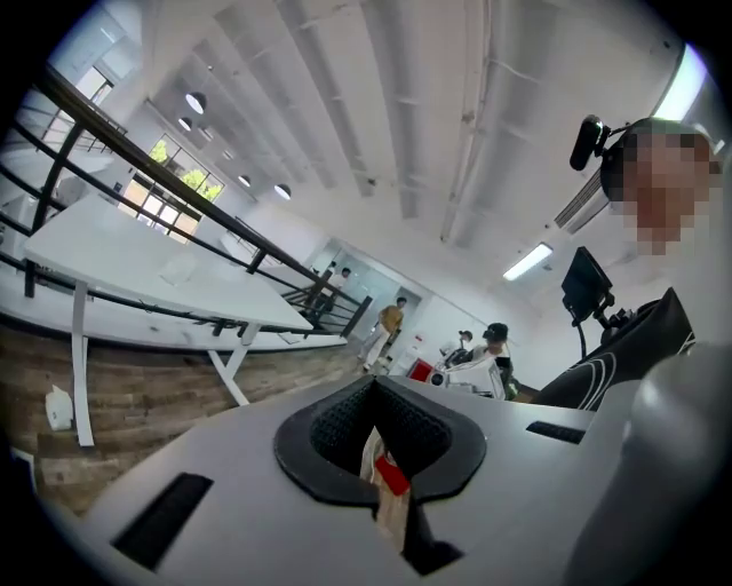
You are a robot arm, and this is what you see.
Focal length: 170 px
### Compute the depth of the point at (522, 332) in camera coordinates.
approx. 3.59 m

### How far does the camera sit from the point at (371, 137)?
approx. 3.19 m

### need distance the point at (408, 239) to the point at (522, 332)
approx. 4.04 m

